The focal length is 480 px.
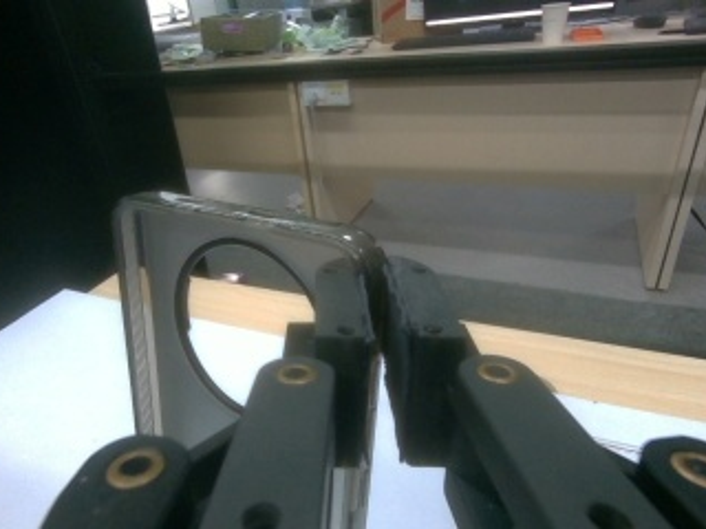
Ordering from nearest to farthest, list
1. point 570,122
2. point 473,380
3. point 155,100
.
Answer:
point 473,380, point 155,100, point 570,122

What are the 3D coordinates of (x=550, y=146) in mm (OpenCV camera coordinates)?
(608, -365, 1512)

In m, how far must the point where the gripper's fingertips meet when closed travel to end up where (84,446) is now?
0.367

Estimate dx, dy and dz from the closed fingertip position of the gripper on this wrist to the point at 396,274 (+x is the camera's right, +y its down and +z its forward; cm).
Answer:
(0.6, -0.5, -1.2)

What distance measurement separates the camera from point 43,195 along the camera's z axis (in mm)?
1247

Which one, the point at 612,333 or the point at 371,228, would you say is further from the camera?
the point at 371,228

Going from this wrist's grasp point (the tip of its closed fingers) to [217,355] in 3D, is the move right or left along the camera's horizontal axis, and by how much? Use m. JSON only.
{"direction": "left", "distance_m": 0.133}

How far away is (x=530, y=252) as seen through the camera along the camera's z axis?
1882 millimetres

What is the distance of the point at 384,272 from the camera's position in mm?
110

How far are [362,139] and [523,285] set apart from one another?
0.759 meters

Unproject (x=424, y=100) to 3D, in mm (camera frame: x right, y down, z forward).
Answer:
(229, -531, 1560)

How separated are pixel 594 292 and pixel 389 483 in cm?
152.2

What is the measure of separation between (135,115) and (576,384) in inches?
53.06

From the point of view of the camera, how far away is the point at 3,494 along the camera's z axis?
338 millimetres

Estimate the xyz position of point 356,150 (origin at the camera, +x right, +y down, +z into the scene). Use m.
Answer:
(0.010, -0.411, 1.739)

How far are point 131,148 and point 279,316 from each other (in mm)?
1121

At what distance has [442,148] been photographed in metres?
1.633

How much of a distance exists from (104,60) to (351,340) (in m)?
1.504

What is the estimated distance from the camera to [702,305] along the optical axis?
1518 millimetres

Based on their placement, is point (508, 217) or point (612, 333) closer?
point (612, 333)

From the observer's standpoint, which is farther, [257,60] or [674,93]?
[257,60]

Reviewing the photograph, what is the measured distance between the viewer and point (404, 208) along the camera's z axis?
7.568 feet

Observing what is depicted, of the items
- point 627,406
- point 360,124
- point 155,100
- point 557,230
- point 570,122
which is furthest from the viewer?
point 557,230

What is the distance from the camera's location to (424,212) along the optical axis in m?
2.258

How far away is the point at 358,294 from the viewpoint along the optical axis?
0.093m

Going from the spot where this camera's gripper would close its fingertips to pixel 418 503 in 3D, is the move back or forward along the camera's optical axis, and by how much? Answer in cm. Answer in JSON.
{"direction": "forward", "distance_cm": 19.6}

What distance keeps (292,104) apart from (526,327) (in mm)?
1093
